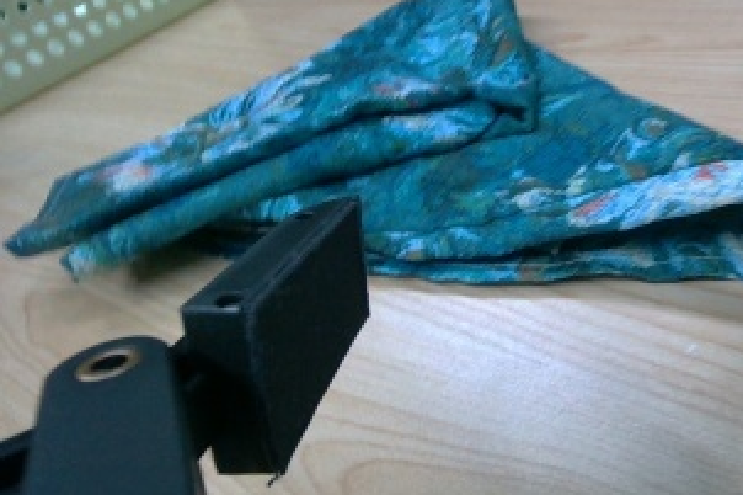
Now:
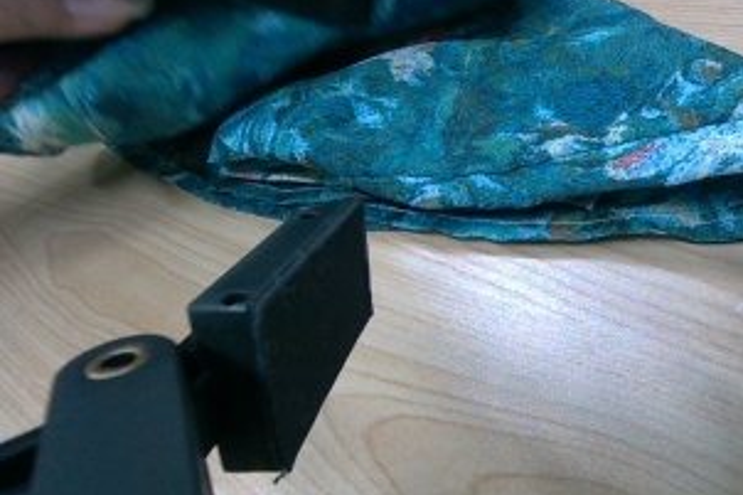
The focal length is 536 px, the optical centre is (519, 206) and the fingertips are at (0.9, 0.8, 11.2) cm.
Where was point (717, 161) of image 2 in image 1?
[661, 206]
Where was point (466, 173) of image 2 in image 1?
[446, 226]
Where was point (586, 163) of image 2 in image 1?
[551, 213]
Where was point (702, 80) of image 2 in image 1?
[648, 136]
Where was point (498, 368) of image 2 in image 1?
[468, 411]
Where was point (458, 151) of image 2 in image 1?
[438, 205]
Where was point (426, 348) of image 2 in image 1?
[402, 394]
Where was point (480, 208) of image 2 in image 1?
[459, 257]
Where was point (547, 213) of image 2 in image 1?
[517, 257]
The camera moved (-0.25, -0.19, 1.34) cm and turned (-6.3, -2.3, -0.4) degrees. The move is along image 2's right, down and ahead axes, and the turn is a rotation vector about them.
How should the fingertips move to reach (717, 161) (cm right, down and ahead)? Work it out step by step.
Match in image 1: (661, 206)
Lens distortion: small
Corrected for the turn = (661, 206) rotated by (6.3, 2.3, 0.4) degrees = (685, 148)
Shift in x = 685 - 717 = -32 px
Pixels from centre = 685 - 519 = 166 px
Depth = (focal length × move right - pixels from centre × move ahead) / shift = (536 × (-0.25) - 166 × 1.34) / (-32) = (-134 - 222.44) / (-32) = -356.44 / (-32) = 11.1 cm
Right of the camera = (x - centre x) × depth / focal length = (717 - 519) × 11.1 / 536 = 4.1 cm
Down from the camera = (y - centre y) × depth / focal length = (161 - 206) × 11.1 / 536 = -0.9 cm
Offset = (right, down, depth) - fingertips = (4.1, -0.9, 11.1) - (0.9, 0.8, 11.2) = (3.2, -1.7, -0.1) cm
Between the fingers? maybe
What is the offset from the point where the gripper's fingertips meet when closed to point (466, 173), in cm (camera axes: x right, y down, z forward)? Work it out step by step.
Match in image 1: (446, 226)
Lens distortion: small
Corrected for the turn = (446, 226) rotated by (6.3, 2.3, 0.4) degrees = (468, 167)
Shift in y = 167 - 173 = -6 px, too small to triangulate
Depth ≈ 15.3 cm
Right of the camera = (x - centre x) × depth / focal length = (466 - 519) × 15.3 / 536 = -1.5 cm
Down from the camera = (y - centre y) × depth / focal length = (173 - 206) × 15.3 / 536 = -0.9 cm
Offset = (right, down, depth) - fingertips = (-1.5, -0.9, 15.3) - (0.9, 0.8, 11.2) = (-2.4, -1.7, 4.1) cm
Between the fingers? no
